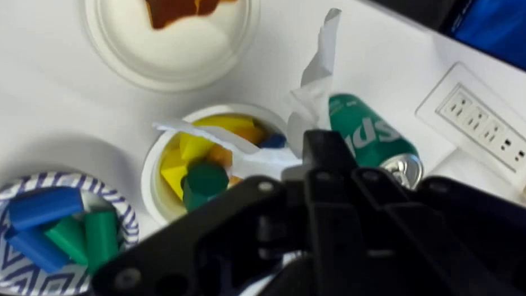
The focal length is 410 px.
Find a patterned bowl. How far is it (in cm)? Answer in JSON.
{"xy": [6, 267], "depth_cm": 39.8}
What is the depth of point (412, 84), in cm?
49.0
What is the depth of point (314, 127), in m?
0.187
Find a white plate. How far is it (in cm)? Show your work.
Position in the image: (174, 58)
Opposite edges: (84, 2), (259, 2)
Size in the image = 259 - 84 = 175 px
True size ≈ 15.6 cm
Distance = focal length · true size / size in the image = 410 · 15.6 / 175 = 36.5 cm
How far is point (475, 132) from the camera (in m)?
0.540
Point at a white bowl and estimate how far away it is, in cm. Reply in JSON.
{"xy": [164, 205], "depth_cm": 38.8}
